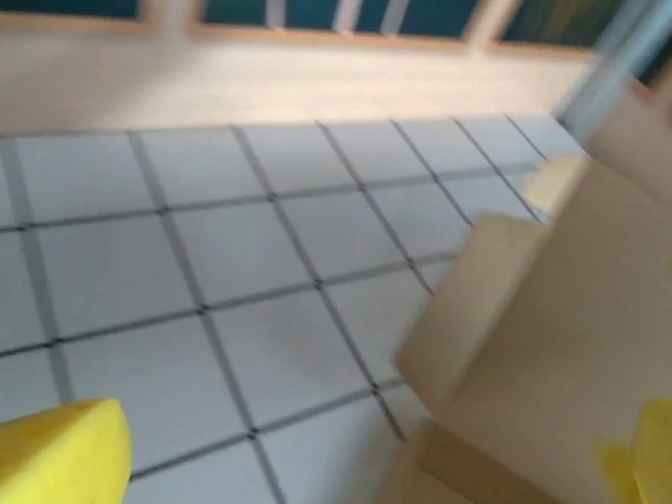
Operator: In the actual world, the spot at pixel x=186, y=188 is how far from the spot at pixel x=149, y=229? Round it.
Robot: 6 cm
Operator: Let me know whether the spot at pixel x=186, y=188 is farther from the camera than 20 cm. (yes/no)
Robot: yes
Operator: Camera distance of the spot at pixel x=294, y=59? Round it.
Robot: 56 cm
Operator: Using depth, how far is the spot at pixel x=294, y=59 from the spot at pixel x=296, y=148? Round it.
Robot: 9 cm
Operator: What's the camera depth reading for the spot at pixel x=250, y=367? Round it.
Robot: 43 cm
